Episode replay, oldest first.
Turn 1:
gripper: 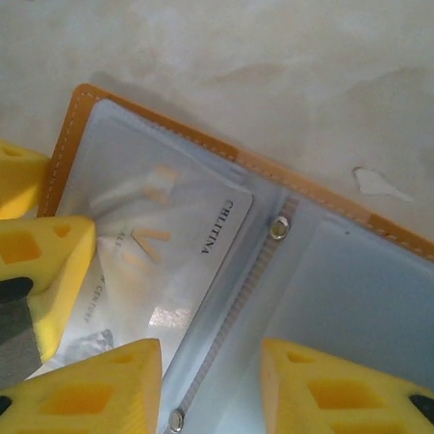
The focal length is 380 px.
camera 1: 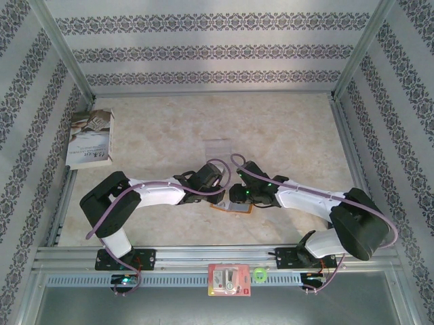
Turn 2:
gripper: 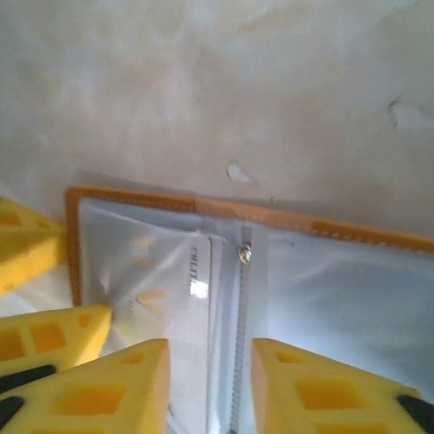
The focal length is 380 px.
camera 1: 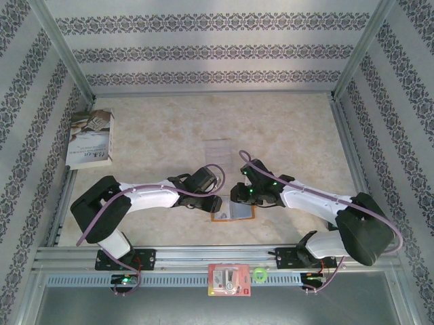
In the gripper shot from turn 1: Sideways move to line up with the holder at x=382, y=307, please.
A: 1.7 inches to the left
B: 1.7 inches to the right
B: 1.7 inches to the right
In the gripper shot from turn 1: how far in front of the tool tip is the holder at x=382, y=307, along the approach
0.3 inches
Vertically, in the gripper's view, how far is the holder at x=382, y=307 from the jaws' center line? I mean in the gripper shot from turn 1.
0.3 inches up
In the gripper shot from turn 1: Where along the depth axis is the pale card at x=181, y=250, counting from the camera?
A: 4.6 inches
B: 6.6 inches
A: 4.6 inches
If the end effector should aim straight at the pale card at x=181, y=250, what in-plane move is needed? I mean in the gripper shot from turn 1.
0.4 inches to the left / 0.5 inches up
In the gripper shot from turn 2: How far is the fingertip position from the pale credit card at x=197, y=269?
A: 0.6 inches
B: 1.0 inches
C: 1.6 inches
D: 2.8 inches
C: 1.6 inches
